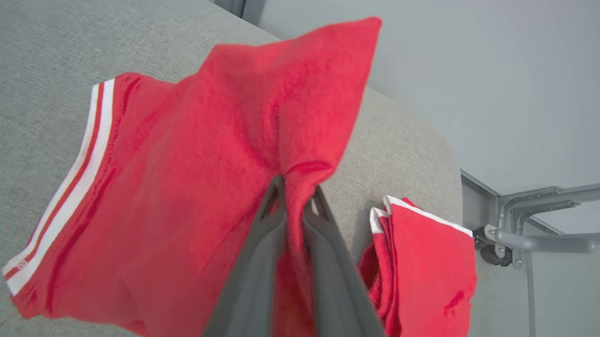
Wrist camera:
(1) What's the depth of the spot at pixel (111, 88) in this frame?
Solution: That's 199 mm.
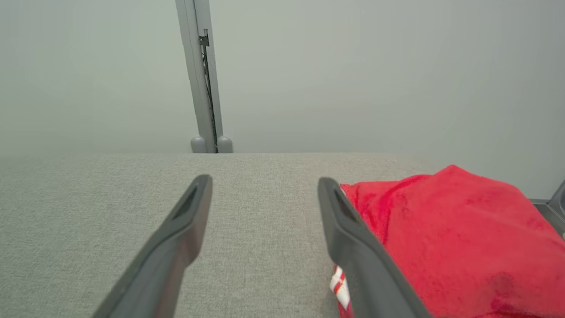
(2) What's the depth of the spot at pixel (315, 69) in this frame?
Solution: That's 625 mm.
